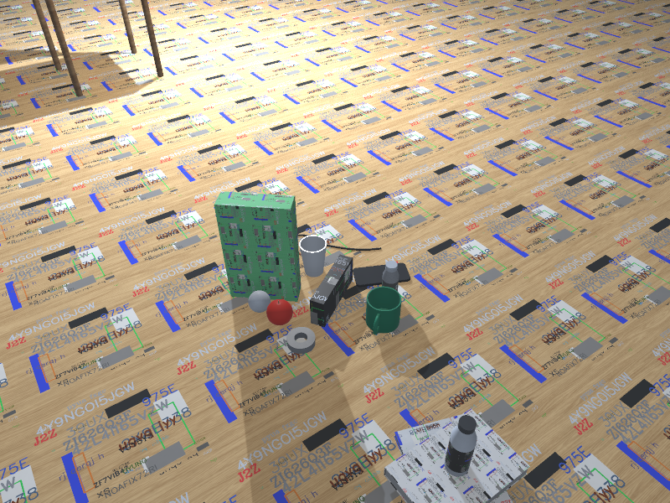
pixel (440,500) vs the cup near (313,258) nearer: pixel (440,500)
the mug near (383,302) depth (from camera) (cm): 139
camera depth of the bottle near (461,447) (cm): 95
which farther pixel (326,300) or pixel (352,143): pixel (352,143)
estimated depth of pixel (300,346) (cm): 129
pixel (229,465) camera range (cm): 108
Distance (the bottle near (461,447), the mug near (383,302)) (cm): 50
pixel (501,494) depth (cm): 101
